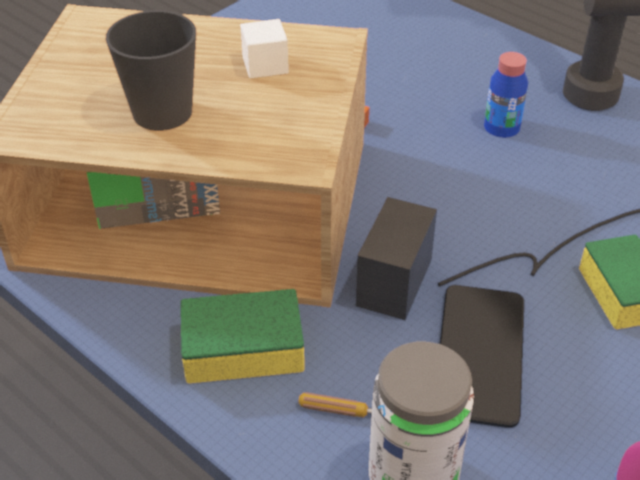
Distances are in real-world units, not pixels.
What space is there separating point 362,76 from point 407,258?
0.24 m

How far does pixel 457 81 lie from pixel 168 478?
106.0 cm

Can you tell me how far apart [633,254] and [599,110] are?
0.29 m

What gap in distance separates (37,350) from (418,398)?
159.3 cm

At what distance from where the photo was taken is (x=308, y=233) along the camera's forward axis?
1.00 metres

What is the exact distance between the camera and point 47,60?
974mm

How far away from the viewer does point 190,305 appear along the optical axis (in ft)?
2.90

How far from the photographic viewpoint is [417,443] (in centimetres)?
70.2

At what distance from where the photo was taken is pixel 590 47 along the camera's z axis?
3.702 feet

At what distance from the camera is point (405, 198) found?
1052 millimetres

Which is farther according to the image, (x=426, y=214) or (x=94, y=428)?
(x=94, y=428)

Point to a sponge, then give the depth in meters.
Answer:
(615, 277), 0.911 meters

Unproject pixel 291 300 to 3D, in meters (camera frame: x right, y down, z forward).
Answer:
(-0.027, 0.057, 0.889)

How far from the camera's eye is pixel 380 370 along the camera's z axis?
27.96 inches

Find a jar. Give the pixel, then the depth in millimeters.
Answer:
(420, 414), 682 millimeters

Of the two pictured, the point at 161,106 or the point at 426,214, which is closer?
the point at 161,106

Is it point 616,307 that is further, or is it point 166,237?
point 166,237

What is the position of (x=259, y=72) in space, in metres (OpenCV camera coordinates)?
(-0.060, -0.167, 0.946)

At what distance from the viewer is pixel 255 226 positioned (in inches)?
39.64
